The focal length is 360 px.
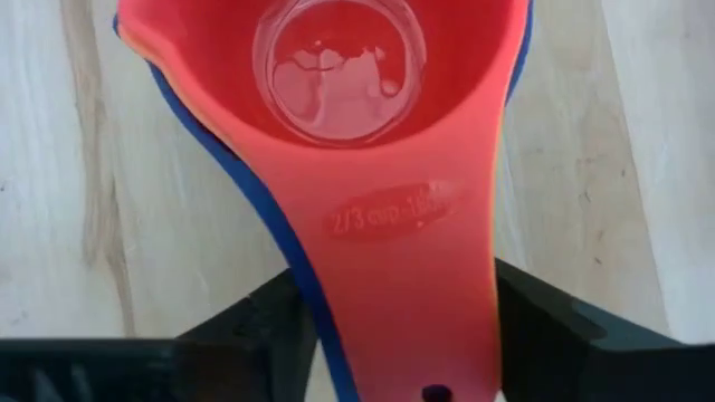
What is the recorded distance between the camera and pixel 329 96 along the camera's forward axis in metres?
0.099

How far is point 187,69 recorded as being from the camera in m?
0.066

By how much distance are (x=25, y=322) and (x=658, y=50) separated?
0.788 ft

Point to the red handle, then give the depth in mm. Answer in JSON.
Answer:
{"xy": [413, 302], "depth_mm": 71}

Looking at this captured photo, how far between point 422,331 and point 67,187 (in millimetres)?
126

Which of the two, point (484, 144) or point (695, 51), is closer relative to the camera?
point (484, 144)

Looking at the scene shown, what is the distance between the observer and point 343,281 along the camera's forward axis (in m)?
0.069

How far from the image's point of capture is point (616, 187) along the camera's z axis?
12.8 cm

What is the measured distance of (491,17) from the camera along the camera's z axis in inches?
2.82

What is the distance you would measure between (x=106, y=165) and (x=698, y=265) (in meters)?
0.209

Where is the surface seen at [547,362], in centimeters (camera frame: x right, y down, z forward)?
(3.5, 3.0, 6.7)

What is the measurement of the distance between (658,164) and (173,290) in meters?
0.175

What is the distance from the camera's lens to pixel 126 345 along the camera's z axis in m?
0.035

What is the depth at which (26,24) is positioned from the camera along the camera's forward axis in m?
0.124

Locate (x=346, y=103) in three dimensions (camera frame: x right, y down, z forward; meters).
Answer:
(-0.003, -0.027, 0.099)

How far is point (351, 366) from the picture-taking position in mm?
73

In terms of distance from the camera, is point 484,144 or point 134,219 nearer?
point 484,144
